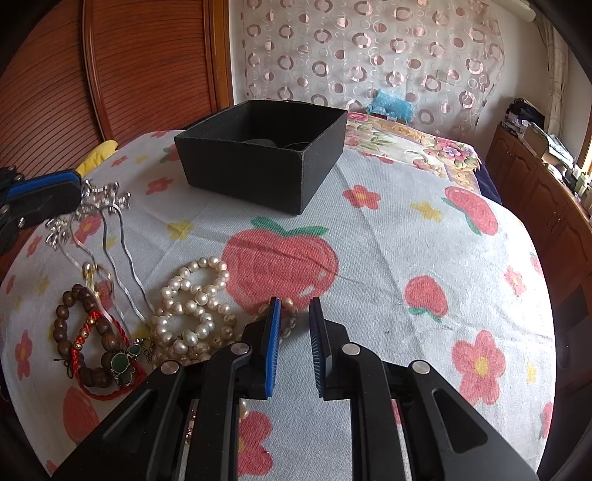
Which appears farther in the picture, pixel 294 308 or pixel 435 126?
pixel 435 126

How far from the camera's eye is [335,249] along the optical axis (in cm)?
15.9

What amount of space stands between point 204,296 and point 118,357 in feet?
0.227

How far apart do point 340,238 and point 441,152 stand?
1.136 m

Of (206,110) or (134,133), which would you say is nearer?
(134,133)

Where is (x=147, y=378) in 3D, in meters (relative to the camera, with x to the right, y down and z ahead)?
(-0.050, 0.044, 0.056)

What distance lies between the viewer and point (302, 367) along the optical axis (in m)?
0.108

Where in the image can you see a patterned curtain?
(370,56)

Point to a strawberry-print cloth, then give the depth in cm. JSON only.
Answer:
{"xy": [407, 259], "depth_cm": 15.3}

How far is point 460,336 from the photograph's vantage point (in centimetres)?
11.3

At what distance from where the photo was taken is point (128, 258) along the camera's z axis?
0.151 metres

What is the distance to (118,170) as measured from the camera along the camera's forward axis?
258mm

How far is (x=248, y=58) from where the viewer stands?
60.95 inches

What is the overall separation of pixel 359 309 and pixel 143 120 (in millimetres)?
1100

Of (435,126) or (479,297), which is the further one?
(435,126)

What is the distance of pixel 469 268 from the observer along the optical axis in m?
0.147

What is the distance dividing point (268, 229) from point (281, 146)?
140 millimetres

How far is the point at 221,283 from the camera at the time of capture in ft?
0.436

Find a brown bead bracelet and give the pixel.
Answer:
[80,333]

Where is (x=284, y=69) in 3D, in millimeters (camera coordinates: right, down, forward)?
(-95, -1607, 1573)
